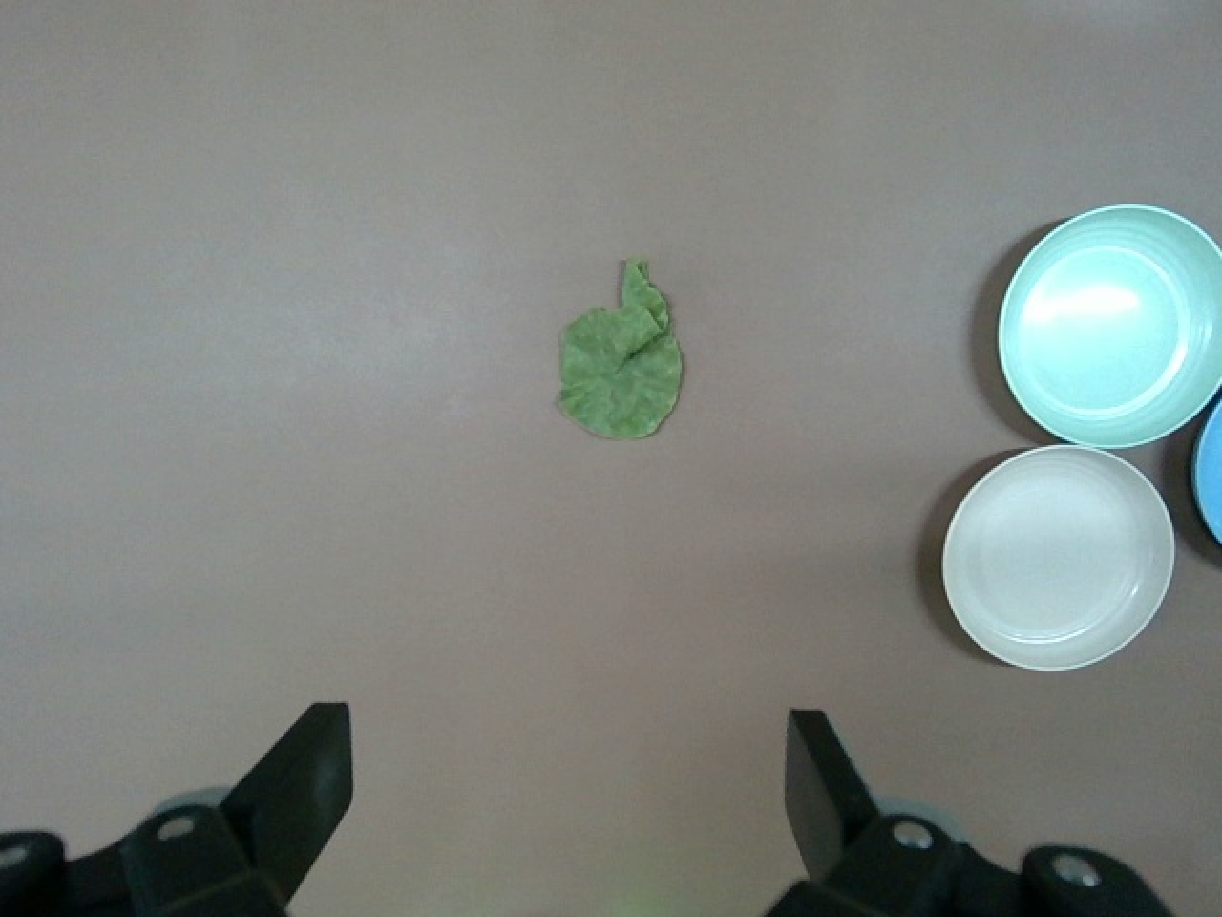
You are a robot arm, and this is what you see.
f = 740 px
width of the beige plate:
19.6 centimetres
